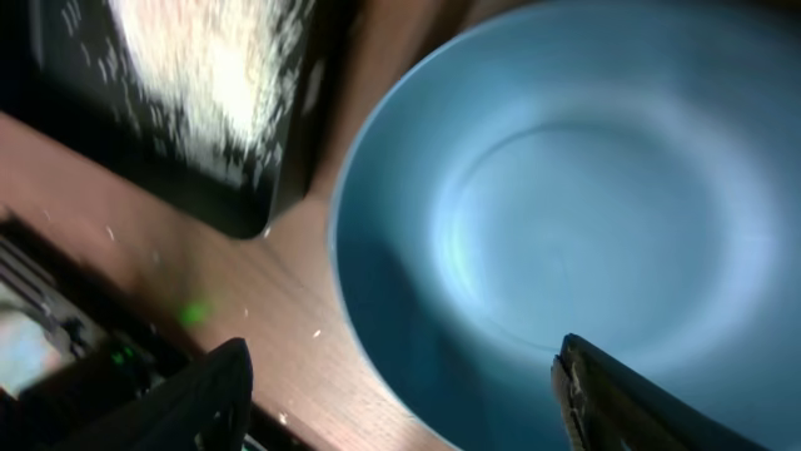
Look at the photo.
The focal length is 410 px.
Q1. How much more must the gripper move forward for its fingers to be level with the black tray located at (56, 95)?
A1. 24.5 centimetres

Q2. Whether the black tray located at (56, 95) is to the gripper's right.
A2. No

